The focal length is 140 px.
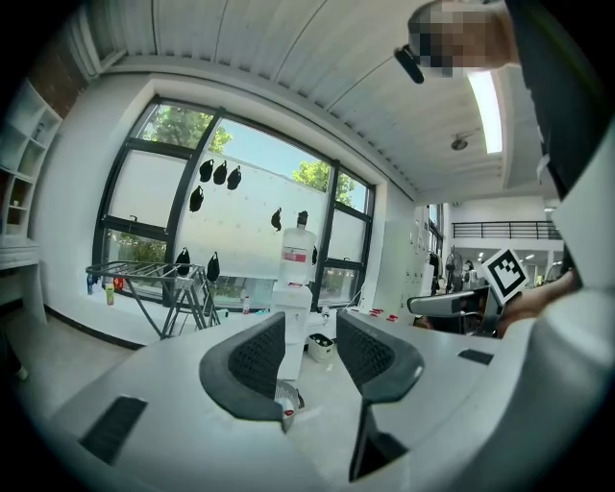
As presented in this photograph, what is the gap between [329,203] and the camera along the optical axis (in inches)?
75.84

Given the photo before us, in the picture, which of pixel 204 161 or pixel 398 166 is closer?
pixel 204 161

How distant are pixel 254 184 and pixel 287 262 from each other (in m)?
1.007

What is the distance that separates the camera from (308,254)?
1.097 m

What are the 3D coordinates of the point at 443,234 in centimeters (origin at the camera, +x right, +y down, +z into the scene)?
(615.9, -38.5, 529.2)

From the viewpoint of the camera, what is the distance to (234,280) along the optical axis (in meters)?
1.422

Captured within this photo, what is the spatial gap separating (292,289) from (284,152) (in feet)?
5.356

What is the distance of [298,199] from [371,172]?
1300mm

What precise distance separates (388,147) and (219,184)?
2316mm

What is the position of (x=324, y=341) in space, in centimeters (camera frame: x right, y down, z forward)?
(15.3, 110.0, 142.4)

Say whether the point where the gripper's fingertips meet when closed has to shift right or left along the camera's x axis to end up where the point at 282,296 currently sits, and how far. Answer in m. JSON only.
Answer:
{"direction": "left", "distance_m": 0.205}

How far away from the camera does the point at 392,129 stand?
1.421m

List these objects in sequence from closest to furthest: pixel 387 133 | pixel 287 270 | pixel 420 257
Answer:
1. pixel 287 270
2. pixel 387 133
3. pixel 420 257

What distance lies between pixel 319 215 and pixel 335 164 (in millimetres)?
821

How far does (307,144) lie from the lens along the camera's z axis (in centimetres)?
173.0

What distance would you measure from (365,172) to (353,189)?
1.143 feet

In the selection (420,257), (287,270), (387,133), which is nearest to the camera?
(287,270)

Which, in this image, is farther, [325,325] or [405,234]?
[405,234]

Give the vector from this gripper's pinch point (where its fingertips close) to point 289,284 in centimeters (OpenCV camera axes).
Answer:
(-16.5, 26.1, 94.6)

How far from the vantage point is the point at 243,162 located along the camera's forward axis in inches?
55.05

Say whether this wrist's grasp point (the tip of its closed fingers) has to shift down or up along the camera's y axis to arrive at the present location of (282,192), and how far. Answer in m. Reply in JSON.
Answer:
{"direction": "up", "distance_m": 0.660}

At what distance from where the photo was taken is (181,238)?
1.125 metres

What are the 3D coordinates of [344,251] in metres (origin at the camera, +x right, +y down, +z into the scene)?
(0.510, 0.121, 2.132)

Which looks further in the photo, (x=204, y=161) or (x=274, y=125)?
(x=274, y=125)

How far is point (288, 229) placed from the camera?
111.6 centimetres

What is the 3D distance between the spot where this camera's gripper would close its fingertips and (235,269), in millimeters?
1552

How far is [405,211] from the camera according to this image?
8.384ft
